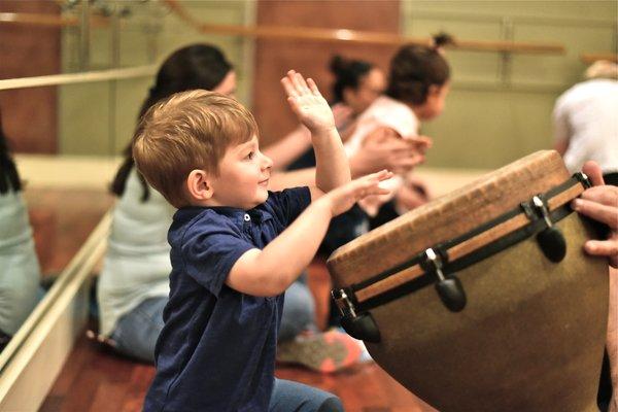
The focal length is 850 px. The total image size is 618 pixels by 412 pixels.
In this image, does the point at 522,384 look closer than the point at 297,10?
Yes

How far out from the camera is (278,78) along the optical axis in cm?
581

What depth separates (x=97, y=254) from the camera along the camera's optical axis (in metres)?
3.18

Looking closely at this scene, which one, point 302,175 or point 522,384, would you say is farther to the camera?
point 302,175

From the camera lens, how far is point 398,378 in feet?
4.61

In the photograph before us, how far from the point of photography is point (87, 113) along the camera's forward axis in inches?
137

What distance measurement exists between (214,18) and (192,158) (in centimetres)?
450

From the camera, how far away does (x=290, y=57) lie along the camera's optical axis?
19.1 feet

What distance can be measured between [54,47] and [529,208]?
1645 mm

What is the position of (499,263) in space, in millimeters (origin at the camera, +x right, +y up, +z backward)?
(283, -85, -1274)

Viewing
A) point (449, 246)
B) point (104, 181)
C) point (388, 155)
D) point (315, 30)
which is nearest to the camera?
point (449, 246)

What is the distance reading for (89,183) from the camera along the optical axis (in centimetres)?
363

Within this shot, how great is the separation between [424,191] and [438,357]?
10.0 feet

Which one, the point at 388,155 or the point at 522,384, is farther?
the point at 388,155

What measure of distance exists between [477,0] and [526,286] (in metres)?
4.79

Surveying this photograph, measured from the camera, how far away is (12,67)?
1914 mm

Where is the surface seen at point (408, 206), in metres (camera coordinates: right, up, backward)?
(0.47, 0.00, -4.05)

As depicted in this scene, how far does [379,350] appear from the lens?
53.7 inches

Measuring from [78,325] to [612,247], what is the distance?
6.24 ft

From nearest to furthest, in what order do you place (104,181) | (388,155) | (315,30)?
1. (388,155)
2. (104,181)
3. (315,30)

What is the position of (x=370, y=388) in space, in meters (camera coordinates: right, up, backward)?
(0.17, -0.51, -2.41)

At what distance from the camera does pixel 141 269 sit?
254 centimetres

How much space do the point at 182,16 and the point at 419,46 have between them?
1.56 meters
